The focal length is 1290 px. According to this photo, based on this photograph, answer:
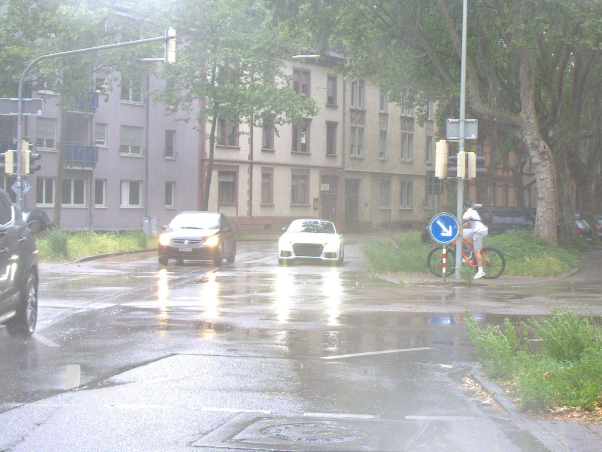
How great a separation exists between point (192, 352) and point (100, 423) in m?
3.90

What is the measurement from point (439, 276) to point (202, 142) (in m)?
45.8

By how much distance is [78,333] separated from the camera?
14198mm

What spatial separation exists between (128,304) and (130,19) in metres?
39.3

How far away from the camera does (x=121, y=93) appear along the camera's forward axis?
217 feet

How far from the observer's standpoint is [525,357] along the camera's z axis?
11.1m

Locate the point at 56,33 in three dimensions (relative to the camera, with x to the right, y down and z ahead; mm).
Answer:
(-9961, -7762, 52373)

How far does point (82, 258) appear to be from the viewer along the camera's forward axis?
115 ft

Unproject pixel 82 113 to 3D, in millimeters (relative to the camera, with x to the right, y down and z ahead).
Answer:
(-10809, -5523, 63814)

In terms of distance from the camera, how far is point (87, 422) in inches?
336

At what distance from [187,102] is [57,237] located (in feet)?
101

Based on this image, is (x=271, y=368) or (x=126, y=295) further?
(x=126, y=295)

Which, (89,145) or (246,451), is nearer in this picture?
(246,451)

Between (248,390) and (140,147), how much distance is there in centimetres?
5827

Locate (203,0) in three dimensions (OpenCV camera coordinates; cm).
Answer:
(-485, -1110, 6378)

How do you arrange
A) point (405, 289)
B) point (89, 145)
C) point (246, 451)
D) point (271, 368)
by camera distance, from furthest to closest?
1. point (89, 145)
2. point (405, 289)
3. point (271, 368)
4. point (246, 451)

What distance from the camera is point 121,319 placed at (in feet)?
50.6

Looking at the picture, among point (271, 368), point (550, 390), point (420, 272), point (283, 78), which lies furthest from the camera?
point (283, 78)

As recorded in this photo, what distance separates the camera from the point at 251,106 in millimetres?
62312

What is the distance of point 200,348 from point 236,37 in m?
51.3

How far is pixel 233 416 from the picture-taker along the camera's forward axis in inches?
358

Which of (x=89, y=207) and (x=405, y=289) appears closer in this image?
(x=405, y=289)

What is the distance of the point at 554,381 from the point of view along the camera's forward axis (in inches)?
397
